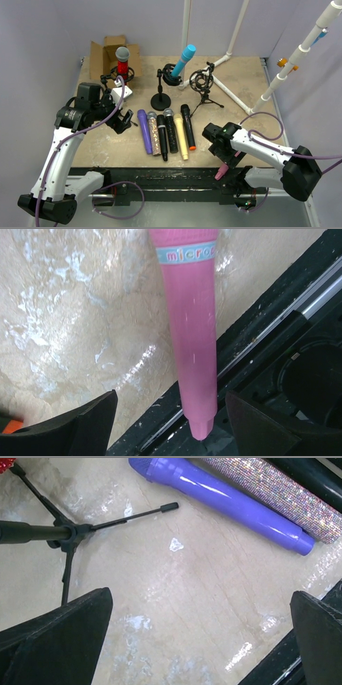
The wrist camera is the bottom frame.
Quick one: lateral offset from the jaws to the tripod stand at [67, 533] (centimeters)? About 15.2 centimeters left.
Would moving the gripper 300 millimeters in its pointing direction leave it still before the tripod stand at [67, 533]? no
